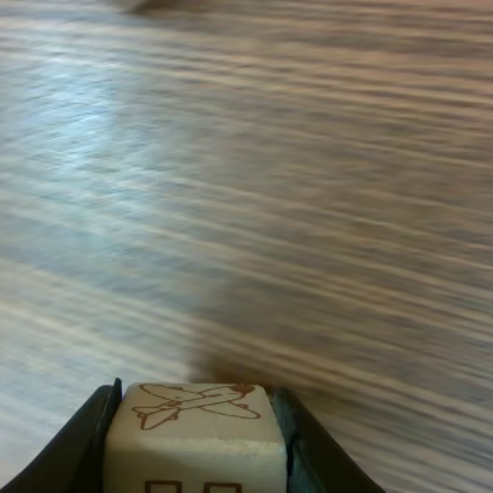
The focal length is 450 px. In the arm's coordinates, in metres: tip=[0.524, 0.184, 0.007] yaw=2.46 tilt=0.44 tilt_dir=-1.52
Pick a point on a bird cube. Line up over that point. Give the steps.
Bird cube: at (195, 443)
Going straight down, the gripper lands at: (194, 408)
Gap right in the image ≈ 0.008 m
Gap up in the image ≈ 0.006 m, after correcting for the viewing angle (in raw pixels, the point is below the landing spot)
Image right, in the arm's axes = (cos(yaw), sin(yaw)) = (cos(2.46), sin(2.46)) = (-0.777, 0.630)
Image up, in the arm's axes = (-sin(yaw), cos(yaw)) = (-0.630, -0.777)
Move = gap right · image right + gap up · image up = 0.008 · (-0.777, 0.630) + 0.006 · (-0.630, -0.777) = (-0.010, 0.000) m
New position = tip + move = (0.524, 0.184) + (-0.010, 0.000) = (0.514, 0.184) m
Distance to move = √((-0.010)² + 0.000²) = 0.010 m
Lined up already (within 0.02 m)? 0.010 < 0.02, so yes
